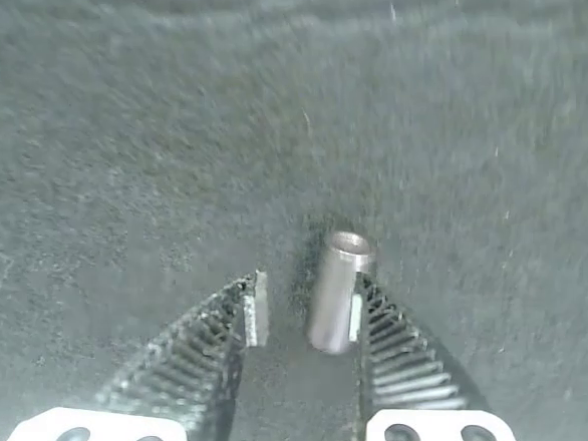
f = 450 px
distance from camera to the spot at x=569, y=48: 12.7 cm
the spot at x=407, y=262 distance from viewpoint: 15.4 cm
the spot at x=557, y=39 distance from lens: 12.7 cm
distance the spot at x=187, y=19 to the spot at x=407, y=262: 10.2 cm
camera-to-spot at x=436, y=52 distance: 12.9 cm
